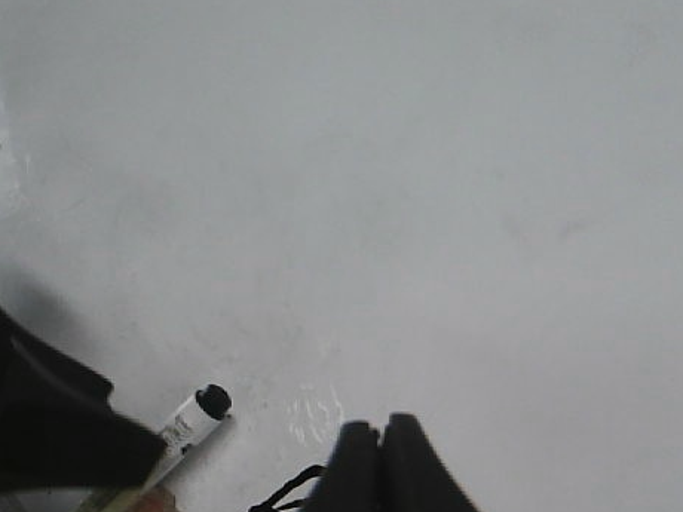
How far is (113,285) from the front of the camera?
38.6 centimetres

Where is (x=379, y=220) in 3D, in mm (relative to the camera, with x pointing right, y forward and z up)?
(17, 322, 16)

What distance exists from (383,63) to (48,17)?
0.276 metres

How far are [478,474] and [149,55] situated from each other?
0.317 meters

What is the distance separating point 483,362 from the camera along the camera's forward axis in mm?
273

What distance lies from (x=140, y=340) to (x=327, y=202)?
0.115m

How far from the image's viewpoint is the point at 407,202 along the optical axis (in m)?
0.318

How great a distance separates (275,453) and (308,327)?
2.16 inches

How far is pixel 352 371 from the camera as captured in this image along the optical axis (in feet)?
0.981

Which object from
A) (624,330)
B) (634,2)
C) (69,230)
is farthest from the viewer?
(69,230)

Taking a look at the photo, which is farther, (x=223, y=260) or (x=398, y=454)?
(x=223, y=260)

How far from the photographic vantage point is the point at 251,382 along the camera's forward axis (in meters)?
0.321

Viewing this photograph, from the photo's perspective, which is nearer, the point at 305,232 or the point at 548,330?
the point at 548,330

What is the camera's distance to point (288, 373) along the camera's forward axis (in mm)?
314

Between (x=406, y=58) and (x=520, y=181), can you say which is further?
(x=406, y=58)

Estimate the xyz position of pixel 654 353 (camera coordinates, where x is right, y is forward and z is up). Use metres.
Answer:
(0.107, 0.244, -0.034)

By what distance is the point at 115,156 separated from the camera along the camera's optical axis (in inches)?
16.75

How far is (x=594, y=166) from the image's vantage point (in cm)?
28.1

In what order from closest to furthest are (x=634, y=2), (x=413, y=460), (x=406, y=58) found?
(x=413, y=460)
(x=634, y=2)
(x=406, y=58)

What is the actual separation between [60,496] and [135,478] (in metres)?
0.109

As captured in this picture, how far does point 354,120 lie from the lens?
0.350 meters

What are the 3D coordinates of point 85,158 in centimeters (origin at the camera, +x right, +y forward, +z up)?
(-14.9, 43.7, 5.7)

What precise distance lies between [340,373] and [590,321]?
0.103 m
